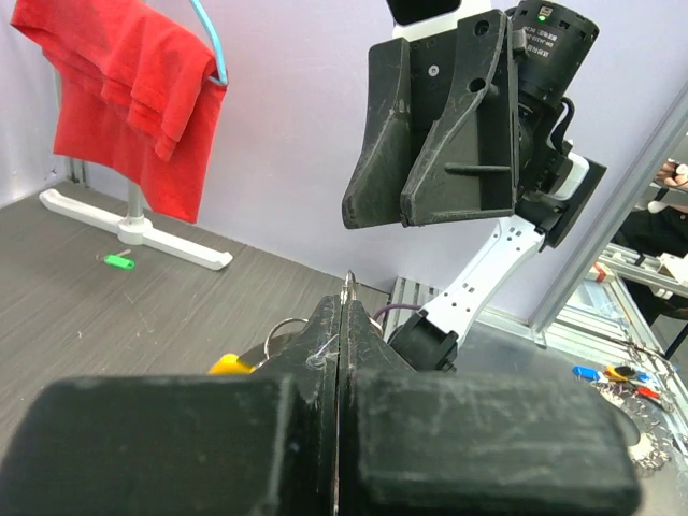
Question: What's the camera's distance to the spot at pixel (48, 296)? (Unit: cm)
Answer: 60.2 centimetres

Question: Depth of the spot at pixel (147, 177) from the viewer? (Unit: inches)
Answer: 24.1 inches

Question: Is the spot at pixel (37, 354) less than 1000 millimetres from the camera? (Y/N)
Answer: Y

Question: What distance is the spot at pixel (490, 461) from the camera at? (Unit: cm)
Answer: 3.2 centimetres

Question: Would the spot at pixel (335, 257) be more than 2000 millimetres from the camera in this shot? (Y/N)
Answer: N

